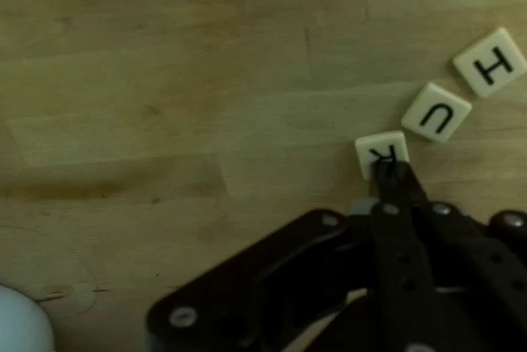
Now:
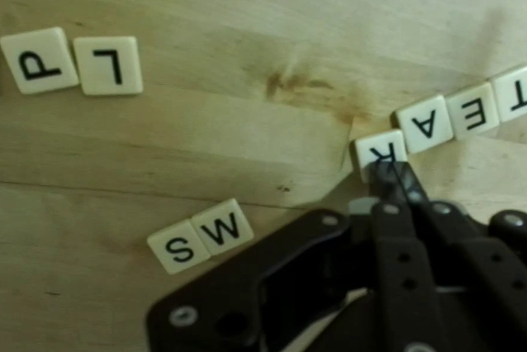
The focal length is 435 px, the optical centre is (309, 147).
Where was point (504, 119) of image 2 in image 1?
out of view
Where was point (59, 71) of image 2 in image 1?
out of view
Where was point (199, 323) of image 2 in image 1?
on the gripper
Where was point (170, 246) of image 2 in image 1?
out of view
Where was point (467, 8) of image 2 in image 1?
out of view
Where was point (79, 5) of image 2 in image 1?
out of view
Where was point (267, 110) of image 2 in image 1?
out of view
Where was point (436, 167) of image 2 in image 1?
out of view
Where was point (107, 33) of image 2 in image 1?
out of view
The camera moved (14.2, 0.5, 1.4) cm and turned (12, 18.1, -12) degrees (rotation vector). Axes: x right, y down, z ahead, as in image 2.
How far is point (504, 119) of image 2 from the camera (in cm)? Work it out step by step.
In image 1: out of view, so can't triangulate
Depth ≈ 17.0 cm
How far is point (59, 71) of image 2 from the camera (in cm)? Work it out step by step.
In image 1: out of view, so can't triangulate
Depth ≈ 14.1 cm
